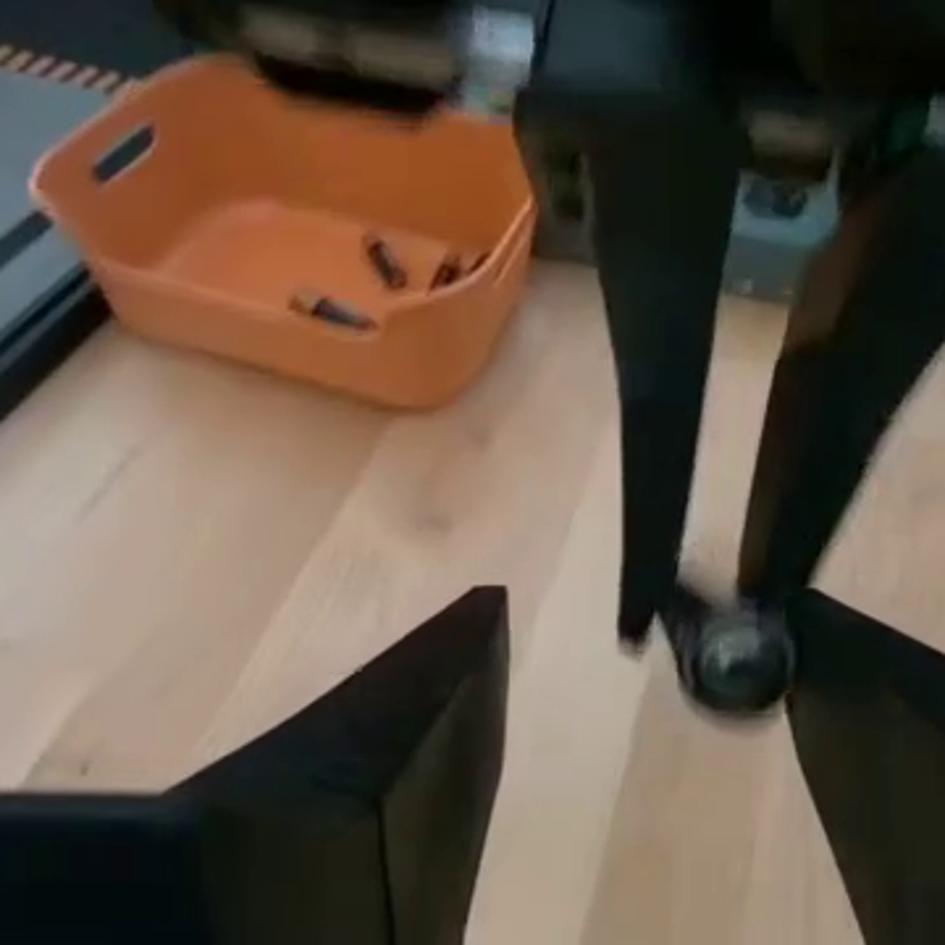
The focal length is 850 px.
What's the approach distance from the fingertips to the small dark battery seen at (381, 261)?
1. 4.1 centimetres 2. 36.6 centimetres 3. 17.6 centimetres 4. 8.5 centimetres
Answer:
2
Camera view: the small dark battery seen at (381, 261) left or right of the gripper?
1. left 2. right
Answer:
1
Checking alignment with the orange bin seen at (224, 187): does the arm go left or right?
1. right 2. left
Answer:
2
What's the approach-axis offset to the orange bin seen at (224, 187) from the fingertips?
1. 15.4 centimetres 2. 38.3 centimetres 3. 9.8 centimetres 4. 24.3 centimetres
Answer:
2
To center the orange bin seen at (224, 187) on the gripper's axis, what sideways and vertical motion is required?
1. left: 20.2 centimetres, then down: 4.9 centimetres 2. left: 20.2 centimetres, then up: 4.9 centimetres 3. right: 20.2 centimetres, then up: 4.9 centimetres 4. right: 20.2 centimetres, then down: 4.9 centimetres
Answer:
2
